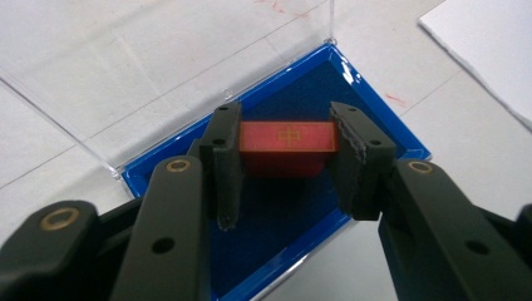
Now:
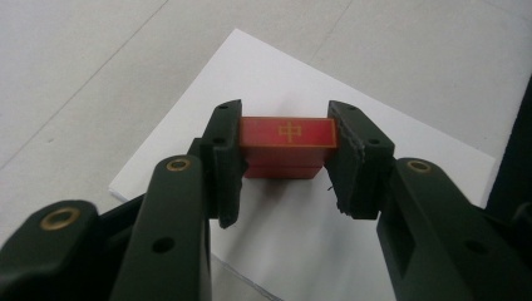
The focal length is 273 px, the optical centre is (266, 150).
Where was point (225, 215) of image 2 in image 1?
on the gripper
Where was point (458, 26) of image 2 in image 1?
out of view
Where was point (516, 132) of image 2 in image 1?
out of view
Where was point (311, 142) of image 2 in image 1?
moved
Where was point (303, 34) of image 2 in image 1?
out of view
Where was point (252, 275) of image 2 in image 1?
[507, 101]
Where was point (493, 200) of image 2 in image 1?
out of view
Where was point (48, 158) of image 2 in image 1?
out of view
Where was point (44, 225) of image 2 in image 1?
on the gripper
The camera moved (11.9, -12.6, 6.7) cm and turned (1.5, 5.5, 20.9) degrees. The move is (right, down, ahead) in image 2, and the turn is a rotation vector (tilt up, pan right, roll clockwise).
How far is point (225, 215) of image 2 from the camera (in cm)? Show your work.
Match in image 1: it moves with the camera, so can't triangulate
Estimated depth ≈ 8.7 cm
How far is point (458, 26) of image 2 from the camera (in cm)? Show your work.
Match in image 1: out of view, so can't triangulate
Estimated depth ≈ 16.0 cm
